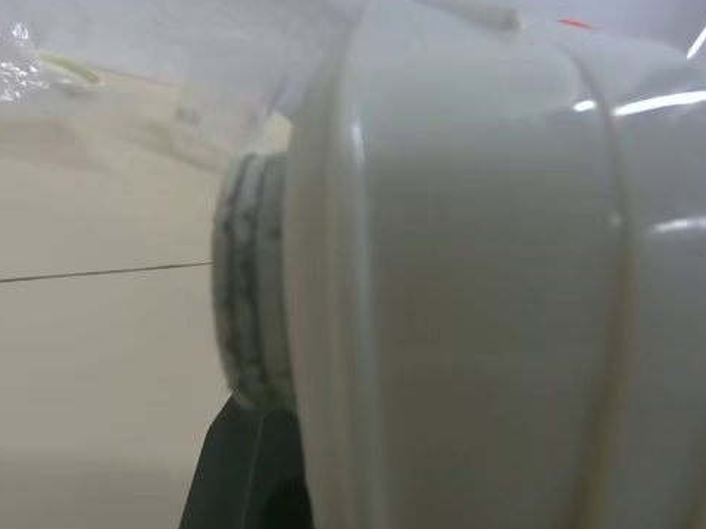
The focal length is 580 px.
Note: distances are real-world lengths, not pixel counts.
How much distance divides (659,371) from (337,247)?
0.03 m

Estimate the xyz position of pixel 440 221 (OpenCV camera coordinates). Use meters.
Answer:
(0.008, -0.004, 0.053)

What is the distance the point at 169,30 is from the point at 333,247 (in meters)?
0.71

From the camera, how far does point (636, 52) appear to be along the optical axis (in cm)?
7.0

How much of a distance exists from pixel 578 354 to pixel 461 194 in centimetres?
1.8

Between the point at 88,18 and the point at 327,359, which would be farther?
the point at 88,18

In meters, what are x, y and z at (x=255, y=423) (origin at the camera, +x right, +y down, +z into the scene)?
(-0.011, 0.019, 0.067)

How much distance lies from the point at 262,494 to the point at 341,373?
0.02m

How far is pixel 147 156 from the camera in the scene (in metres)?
0.43

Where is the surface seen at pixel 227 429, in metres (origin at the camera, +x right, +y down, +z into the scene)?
(-0.015, 0.020, 0.071)

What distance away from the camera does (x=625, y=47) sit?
0.229 ft

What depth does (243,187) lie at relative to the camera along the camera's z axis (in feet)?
0.20

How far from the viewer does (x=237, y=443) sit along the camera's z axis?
67mm

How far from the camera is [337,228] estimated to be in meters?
0.05

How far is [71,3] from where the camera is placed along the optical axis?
0.58 meters

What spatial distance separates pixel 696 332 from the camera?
0.05 m

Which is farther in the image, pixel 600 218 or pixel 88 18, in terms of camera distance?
pixel 88 18

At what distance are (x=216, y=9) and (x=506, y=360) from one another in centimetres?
74.2

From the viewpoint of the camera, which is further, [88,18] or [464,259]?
[88,18]

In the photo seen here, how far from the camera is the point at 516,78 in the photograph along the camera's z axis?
0.205 feet
